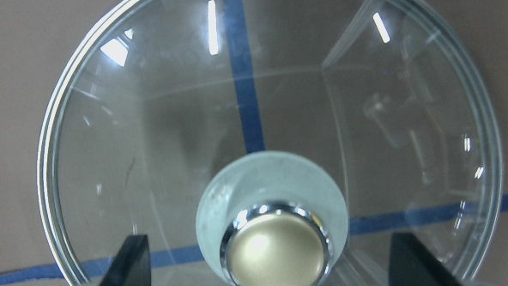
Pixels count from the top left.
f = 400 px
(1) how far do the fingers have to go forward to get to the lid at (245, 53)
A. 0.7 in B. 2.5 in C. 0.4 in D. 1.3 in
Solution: B
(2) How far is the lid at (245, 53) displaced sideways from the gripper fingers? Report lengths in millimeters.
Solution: 10 mm to the left
